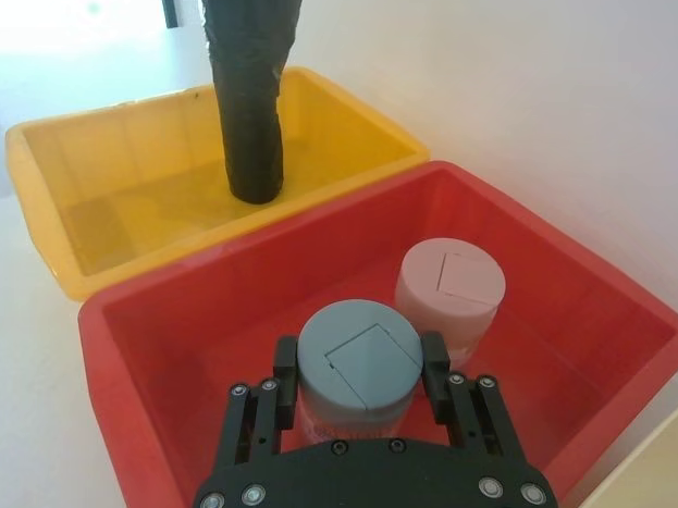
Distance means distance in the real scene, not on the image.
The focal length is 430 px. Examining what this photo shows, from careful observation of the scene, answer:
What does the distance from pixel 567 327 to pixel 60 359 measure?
1.022 feet

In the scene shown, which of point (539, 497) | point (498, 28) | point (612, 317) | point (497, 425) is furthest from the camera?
point (498, 28)

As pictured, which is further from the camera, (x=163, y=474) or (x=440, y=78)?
(x=440, y=78)

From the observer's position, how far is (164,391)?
248mm

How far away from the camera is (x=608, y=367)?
9.89 inches

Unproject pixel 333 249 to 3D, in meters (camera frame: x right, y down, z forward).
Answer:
(-0.004, -0.003, 0.284)

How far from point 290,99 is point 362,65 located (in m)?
0.091

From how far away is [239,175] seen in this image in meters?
0.347

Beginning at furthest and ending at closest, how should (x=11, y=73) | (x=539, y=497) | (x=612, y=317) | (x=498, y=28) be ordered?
(x=11, y=73) → (x=498, y=28) → (x=612, y=317) → (x=539, y=497)

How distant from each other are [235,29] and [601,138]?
239mm

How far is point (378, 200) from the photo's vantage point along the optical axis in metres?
0.284

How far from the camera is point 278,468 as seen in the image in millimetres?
107

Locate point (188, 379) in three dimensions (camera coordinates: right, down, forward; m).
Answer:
(-0.089, 0.074, 0.253)

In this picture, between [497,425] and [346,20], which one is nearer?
[497,425]

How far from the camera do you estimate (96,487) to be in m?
0.209

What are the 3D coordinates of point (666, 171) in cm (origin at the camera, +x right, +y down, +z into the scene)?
(19.2, -4.9, 24.7)

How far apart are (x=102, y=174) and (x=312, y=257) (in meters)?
0.209

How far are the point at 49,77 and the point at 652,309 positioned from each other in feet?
2.211

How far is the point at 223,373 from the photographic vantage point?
25.7 cm

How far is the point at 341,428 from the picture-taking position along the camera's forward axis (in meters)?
0.157

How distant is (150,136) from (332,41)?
23.5 centimetres

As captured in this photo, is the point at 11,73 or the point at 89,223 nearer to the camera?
the point at 89,223

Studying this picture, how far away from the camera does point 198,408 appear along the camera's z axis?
242 mm
